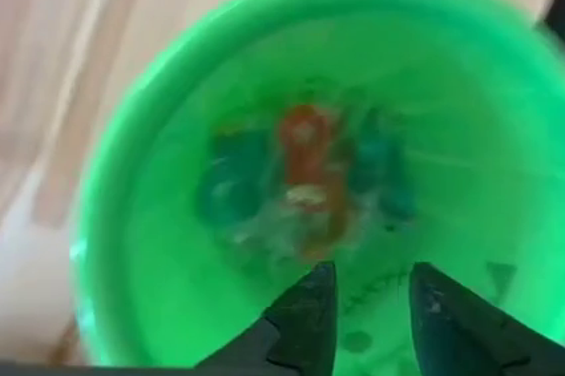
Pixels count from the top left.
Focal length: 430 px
Q1. How should the jaws travel relative to themselves to get to the green bucket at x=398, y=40 (millimetres)? Reply in plain English.
A1. The move that takes the tool tip to the green bucket, in its own frame, is 9 millimetres to the right, 59 millimetres up and 51 millimetres forward.

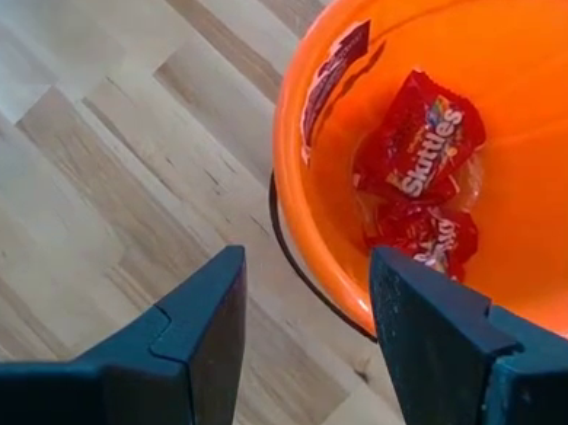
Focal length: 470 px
Q2. How should the jaws travel relative to themselves to get to the round orange plastic bucket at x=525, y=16 (millimetres)? Reply in plain English.
A2. The move that takes the tool tip to the round orange plastic bucket, in its own frame, is 102 millimetres to the right, 52 millimetres up and 125 millimetres forward.

